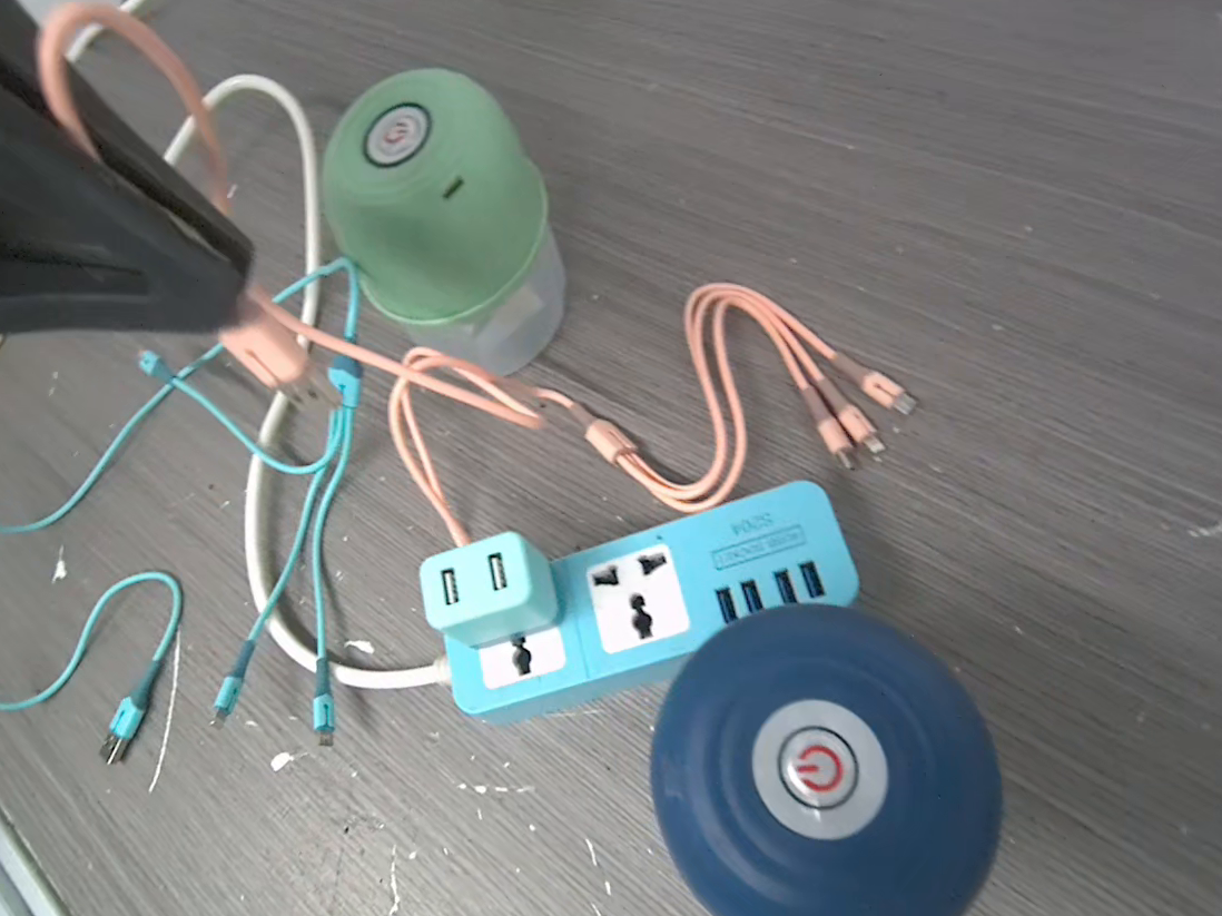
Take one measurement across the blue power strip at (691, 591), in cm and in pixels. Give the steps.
Actual size ≈ 15.7 cm
Edges: (449, 672), (844, 541)
Size in the image = √((844 - 449)² + (672 - 541)²) = 416 px
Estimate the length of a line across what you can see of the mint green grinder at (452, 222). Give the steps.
Actual size ≈ 8.3 cm
Edges: (358, 272), (541, 176)
Size in the image = √((541 - 358)² + (272 - 176)²) = 207 px
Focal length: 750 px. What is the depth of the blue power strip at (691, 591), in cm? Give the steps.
Distance from the camera = focal length × actual size / size in the image = 750 × 15.7 / 416 = 28.3 cm
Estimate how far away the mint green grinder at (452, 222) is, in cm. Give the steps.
Distance from the camera = focal length × actual size / size in the image = 750 × 8.3 / 207 = 30.1 cm
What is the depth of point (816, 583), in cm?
26.8
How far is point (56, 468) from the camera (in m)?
0.459
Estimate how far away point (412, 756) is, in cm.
32.8
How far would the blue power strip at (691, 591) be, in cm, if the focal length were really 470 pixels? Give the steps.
Distance from the camera = focal length × actual size / size in the image = 470 × 15.7 / 416 = 17.7 cm
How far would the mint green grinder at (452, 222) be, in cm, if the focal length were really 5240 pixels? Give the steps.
Distance from the camera = focal length × actual size / size in the image = 5240 × 8.3 / 207 = 210.1 cm
